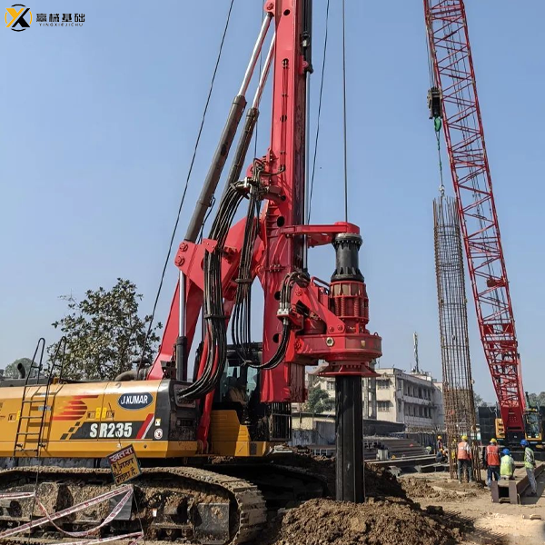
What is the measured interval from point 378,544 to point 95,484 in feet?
15.5

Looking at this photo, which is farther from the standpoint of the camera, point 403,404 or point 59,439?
point 403,404

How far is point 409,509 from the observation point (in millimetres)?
8781

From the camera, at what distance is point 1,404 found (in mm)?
10977

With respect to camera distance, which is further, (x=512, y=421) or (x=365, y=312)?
(x=512, y=421)

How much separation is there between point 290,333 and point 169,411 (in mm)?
2239

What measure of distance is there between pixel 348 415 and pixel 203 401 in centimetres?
255

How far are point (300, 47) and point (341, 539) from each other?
8.85 m

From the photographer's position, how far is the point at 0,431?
35.4 feet

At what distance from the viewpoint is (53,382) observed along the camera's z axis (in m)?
11.0

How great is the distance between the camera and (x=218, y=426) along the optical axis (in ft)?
32.9

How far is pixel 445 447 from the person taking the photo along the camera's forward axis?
1363 inches

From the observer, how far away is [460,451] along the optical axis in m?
19.5

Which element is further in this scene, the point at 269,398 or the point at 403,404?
the point at 403,404

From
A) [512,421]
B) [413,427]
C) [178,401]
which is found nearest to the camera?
[178,401]

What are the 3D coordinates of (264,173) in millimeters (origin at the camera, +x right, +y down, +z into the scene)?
(-137, -1766, 10727)

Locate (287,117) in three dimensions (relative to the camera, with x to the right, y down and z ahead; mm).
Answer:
(279, -2885, 11250)

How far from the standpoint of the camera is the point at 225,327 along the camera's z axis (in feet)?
32.6

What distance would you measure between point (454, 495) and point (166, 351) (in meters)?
9.79

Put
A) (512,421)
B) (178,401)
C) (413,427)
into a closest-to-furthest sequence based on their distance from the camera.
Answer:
(178,401)
(512,421)
(413,427)

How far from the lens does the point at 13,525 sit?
399 inches

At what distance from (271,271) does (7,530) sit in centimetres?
611

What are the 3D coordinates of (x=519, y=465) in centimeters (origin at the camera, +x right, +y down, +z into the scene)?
(1119, 876, 2741)
